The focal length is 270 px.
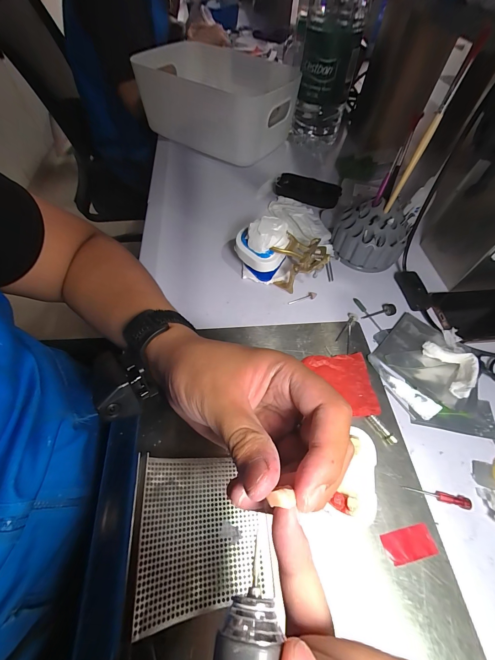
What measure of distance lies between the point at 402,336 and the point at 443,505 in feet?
0.592

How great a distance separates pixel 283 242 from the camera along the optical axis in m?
0.347

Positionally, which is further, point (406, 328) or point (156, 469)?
point (406, 328)

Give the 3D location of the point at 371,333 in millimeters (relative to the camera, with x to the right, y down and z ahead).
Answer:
(158, 5, 347)

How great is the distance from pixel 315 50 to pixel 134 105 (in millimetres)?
462

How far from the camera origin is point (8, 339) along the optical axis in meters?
0.219

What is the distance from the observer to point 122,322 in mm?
256

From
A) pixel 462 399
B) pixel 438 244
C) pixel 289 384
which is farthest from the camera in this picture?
pixel 438 244

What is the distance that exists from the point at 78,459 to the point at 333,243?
43.0 centimetres

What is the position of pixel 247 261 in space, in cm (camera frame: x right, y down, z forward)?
(0.0, -8.8, 35.1)

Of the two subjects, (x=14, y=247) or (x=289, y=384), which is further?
(x=14, y=247)

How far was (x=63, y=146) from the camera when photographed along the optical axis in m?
1.864

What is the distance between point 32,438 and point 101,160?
0.943m

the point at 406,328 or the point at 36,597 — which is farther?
the point at 406,328

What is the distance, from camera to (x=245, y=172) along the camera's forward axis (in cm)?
54.5

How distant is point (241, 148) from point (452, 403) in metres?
0.541

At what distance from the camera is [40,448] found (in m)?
0.256

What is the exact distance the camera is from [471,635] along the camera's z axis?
8.08 inches

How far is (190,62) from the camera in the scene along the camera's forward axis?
22.68 inches

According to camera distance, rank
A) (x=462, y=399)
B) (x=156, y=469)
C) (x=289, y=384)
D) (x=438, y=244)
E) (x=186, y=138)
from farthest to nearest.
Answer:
(x=186, y=138) > (x=438, y=244) > (x=462, y=399) > (x=156, y=469) > (x=289, y=384)

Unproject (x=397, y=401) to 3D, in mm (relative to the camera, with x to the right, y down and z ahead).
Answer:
(166, 79, 302)

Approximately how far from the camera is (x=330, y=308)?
365 millimetres

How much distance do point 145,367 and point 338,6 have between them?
65.6 cm
